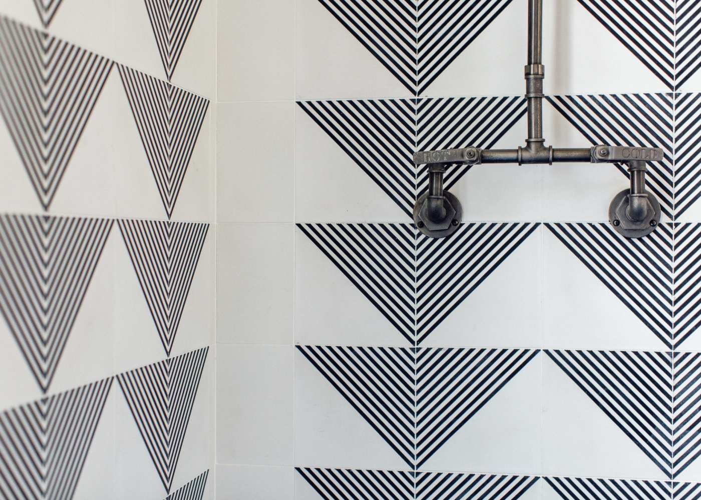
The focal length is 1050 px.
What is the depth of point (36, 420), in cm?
133.6
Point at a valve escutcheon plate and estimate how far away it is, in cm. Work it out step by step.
Pixel: (629, 223)
Endpoints: (608, 212), (659, 220)
Size in pixels = sqrt((659 - 608)^2 + (220 - 212)^2) = 52 px
Real size: about 8.3 cm
Depth = focal length * real size / size in pixels = 1050 * 8.3 / 52 = 167.6 cm
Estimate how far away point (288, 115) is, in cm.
179.4
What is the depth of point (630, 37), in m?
1.706
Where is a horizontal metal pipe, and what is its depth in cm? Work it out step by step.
Pixel: (537, 156)
Endpoints: (482, 156), (590, 155)
Size in pixels = sqrt((590 - 482)^2 + (156 - 155)^2) = 108 px
Real size: about 17.0 cm
Depth = focal length * real size / size in pixels = 1050 * 17.0 / 108 = 165.3 cm
